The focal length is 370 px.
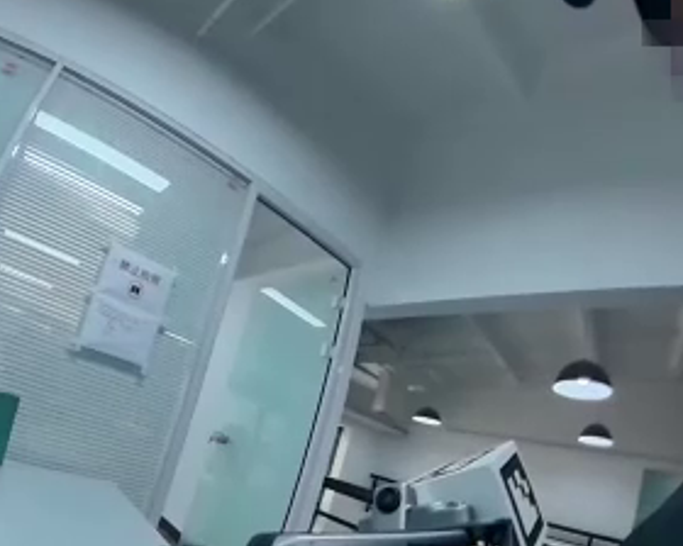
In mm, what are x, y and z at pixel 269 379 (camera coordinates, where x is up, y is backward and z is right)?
(-555, -1890, -359)

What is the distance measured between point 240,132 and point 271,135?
237mm

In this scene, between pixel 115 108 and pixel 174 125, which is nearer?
pixel 115 108

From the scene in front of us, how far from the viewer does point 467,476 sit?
0.649 ft

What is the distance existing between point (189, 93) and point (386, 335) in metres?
3.80

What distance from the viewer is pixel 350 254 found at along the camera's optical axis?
253.3 centimetres

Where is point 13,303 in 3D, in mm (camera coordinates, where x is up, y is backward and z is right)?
(-48, -967, -1139)

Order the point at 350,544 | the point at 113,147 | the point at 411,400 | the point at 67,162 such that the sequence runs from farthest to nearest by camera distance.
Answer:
the point at 411,400, the point at 113,147, the point at 67,162, the point at 350,544

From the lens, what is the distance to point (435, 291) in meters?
2.45

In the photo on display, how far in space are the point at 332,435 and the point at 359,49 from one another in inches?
100.28

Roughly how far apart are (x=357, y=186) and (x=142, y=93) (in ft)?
5.12

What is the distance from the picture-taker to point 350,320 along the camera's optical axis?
2.43m

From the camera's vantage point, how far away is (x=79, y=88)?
135.7 centimetres

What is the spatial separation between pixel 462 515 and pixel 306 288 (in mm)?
2090

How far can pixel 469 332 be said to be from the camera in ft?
16.77

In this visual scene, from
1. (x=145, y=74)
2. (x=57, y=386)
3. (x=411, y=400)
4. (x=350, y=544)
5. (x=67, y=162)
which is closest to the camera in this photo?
(x=350, y=544)

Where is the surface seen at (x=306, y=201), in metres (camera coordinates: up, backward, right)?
(0.433, -2.302, -0.199)

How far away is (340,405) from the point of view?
2223 millimetres

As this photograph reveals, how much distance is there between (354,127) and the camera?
2.90 meters

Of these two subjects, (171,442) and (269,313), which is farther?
(269,313)

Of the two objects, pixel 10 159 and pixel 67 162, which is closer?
pixel 10 159

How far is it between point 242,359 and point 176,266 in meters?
0.58

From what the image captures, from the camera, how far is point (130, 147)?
1.49m
